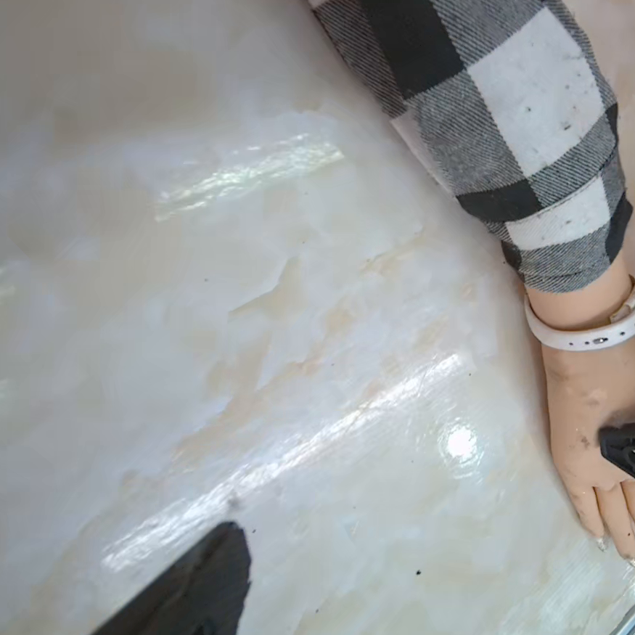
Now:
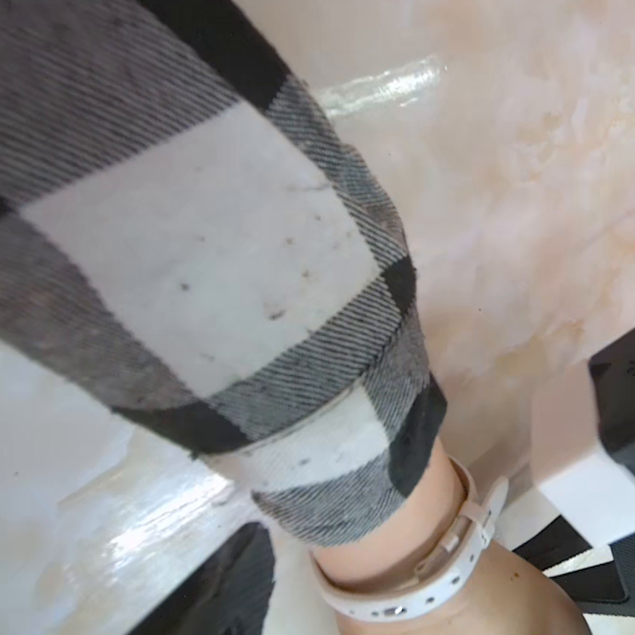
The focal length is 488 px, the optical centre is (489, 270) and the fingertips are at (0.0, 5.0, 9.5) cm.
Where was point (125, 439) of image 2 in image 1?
[278, 273]
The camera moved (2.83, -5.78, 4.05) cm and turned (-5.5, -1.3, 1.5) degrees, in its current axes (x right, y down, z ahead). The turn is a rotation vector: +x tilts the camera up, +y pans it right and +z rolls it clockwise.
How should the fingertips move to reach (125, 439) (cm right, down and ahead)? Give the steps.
Match in image 1: (278, 273)
Lens distortion: small
Without the rotation = (278, 273) rotated by (5.5, 1.3, -1.5) degrees = (290, 232)
Shift in y = 232 − 439 = -207 px
Pixels from centre = 232 − 270 = -38 px
Depth = (focal length × move down − pixels from centre × move ahead) ÷ shift = (488 × (-5.78) − (-38) × 4.05) ÷ (-207) = (-2820.64 − (-153.9)) ÷ (-207) = -2666.74 ÷ (-207) = 12.9 cm
Right of the camera ≈ -9.6 cm
Down from the camera ≈ 4.2 cm
From the fingertips = (right, down, depth) − fingertips = (-9.6, 4.2, 12.9) − (0.0, 5.0, 9.5) = (-9.6, -0.8, 3.4) cm
Between the fingers? no
